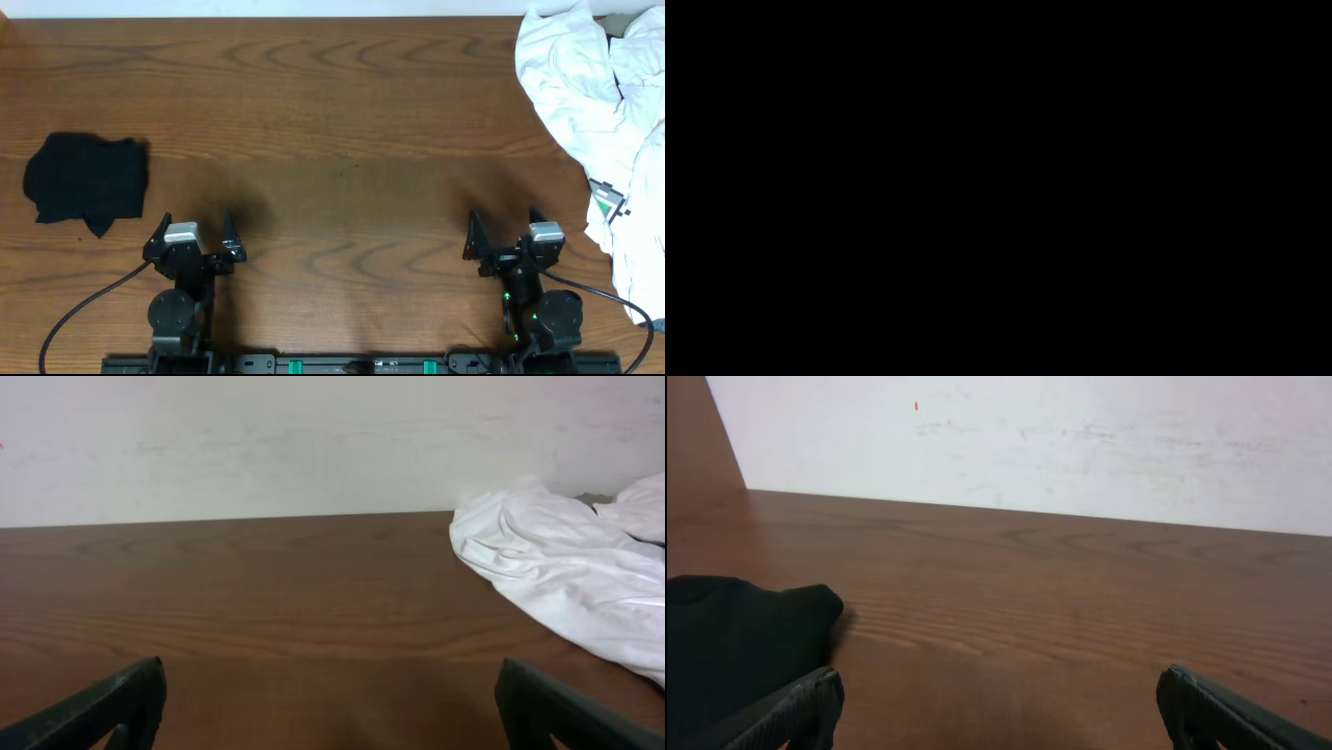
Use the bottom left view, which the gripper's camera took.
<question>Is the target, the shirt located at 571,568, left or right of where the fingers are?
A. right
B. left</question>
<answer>A.</answer>
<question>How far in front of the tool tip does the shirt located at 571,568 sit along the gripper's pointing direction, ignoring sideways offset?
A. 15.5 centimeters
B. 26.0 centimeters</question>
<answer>B.</answer>
